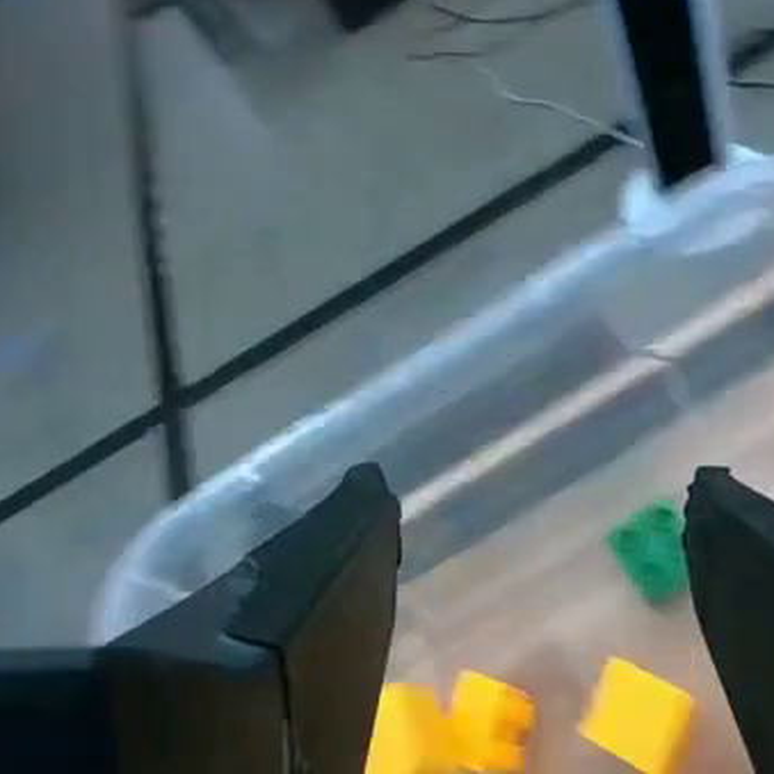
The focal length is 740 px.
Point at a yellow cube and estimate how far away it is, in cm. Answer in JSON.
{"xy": [640, 718], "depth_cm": 25.8}
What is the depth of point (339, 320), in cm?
171.2
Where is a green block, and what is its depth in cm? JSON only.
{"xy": [645, 542], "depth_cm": 31.1}
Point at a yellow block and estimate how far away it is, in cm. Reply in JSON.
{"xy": [494, 713], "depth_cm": 28.8}
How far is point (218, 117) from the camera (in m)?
2.421
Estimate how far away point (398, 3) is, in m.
2.336
